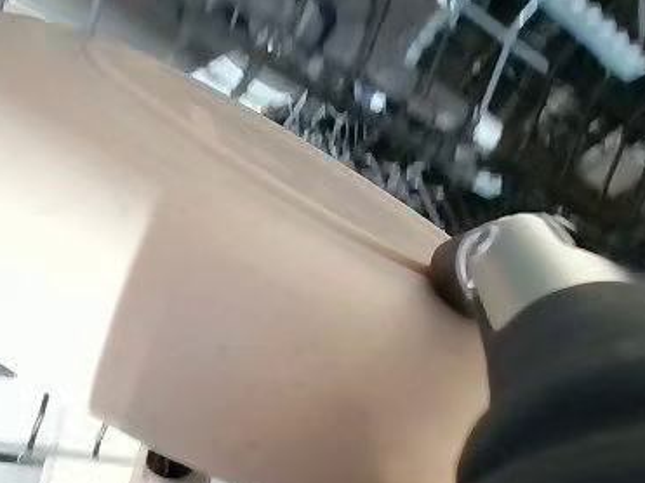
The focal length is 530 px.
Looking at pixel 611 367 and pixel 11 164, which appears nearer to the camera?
pixel 611 367

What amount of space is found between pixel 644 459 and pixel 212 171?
0.074 meters

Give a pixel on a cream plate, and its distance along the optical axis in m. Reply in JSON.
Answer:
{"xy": [132, 285], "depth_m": 0.087}

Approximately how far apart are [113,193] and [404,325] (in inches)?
2.10

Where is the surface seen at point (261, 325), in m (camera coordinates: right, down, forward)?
(-0.010, 0.014, 0.088)

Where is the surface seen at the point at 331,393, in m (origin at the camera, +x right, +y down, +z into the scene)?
(0.002, 0.027, 0.089)

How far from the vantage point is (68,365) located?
0.090 m

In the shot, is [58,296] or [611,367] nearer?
[611,367]

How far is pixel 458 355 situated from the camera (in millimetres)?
95

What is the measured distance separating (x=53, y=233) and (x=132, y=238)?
0.013m

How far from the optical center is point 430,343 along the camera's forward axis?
93 millimetres

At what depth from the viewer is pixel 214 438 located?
0.296ft

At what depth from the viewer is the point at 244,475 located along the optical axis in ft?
0.301

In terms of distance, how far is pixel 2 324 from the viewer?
0.091 m

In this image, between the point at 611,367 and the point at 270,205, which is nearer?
the point at 611,367

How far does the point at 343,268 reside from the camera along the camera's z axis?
0.092 meters

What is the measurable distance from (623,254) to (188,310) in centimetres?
35.8

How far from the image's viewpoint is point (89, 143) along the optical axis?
88 mm
